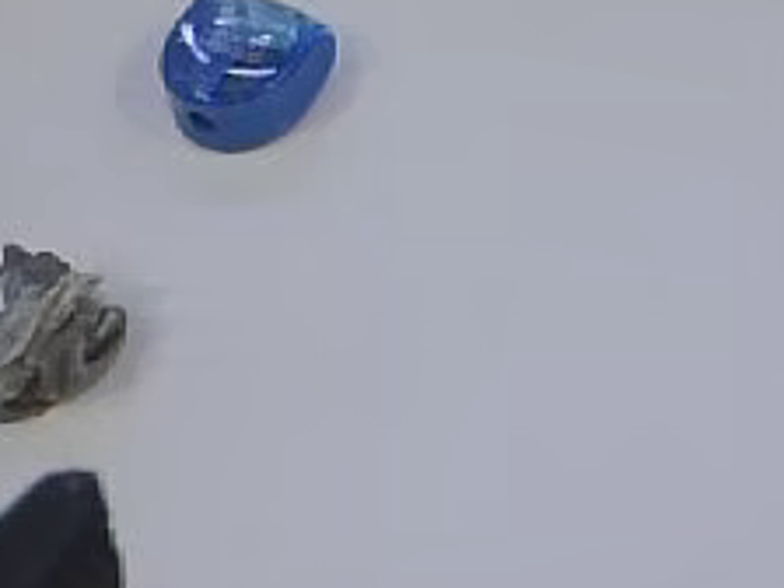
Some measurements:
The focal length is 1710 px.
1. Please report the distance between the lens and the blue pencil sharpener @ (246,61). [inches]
about 16.2 in
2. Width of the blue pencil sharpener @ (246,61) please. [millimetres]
about 37 mm
